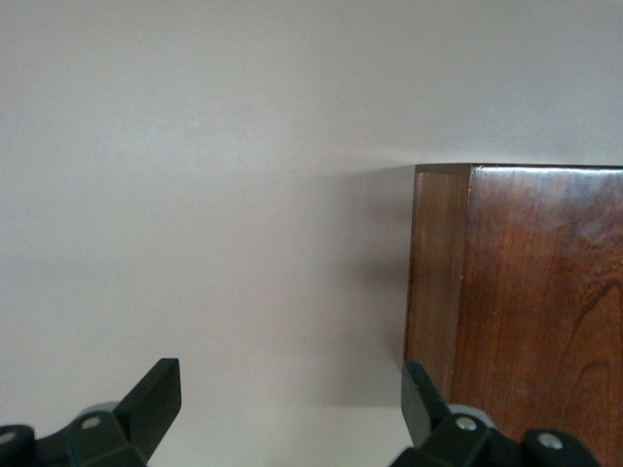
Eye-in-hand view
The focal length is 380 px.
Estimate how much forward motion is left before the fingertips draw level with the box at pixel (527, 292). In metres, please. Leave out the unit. 0.223
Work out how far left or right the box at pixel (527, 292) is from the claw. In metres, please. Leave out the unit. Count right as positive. +0.230
